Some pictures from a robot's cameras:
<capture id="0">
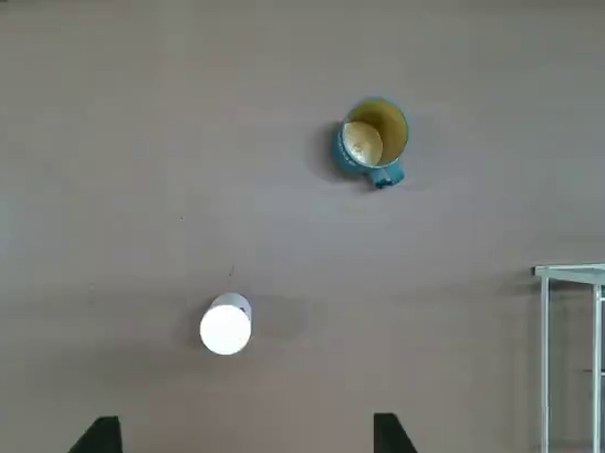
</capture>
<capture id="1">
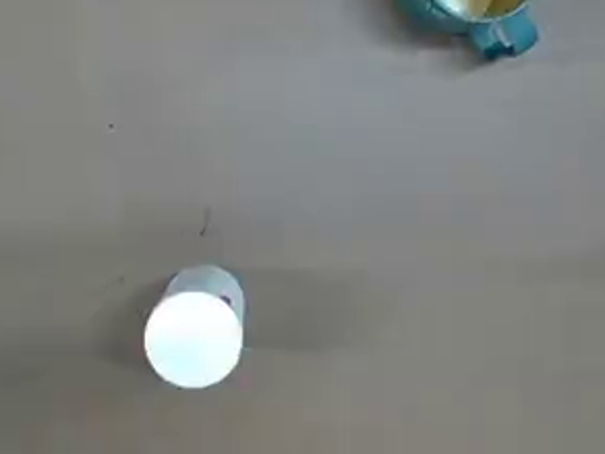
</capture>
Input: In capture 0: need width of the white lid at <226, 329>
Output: 5.7 cm.
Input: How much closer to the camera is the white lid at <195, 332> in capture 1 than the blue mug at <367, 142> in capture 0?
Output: 10.9 cm.
